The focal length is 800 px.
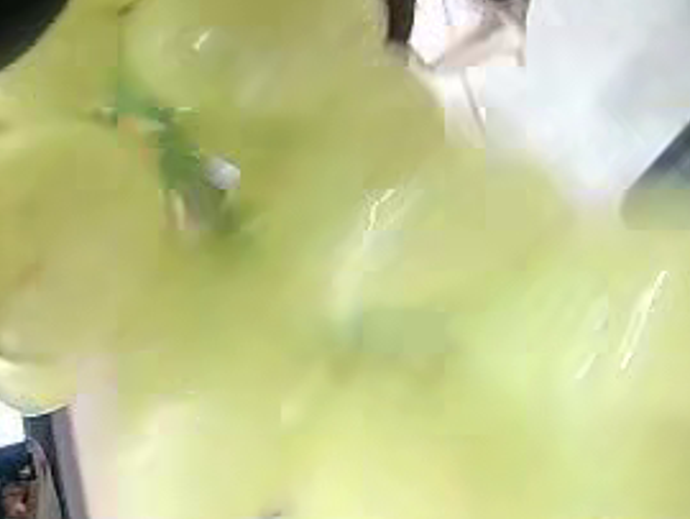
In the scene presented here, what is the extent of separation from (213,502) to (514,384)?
3.1cm

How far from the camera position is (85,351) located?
0.081 meters

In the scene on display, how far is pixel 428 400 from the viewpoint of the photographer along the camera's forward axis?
7.6 centimetres

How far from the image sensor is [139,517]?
0.081m

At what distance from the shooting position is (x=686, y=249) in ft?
0.220

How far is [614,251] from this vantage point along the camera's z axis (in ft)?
0.231

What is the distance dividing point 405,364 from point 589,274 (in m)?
0.019

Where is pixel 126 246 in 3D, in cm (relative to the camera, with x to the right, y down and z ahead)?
(-2.3, -0.1, 8.5)

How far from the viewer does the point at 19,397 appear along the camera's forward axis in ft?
0.268

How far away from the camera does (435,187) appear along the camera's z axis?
78mm

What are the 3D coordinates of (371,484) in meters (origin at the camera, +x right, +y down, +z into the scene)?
(0.003, 0.020, 0.074)

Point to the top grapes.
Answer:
[315,177]

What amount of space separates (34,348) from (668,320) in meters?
0.059

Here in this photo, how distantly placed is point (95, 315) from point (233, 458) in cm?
2.0

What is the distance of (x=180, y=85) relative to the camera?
85mm
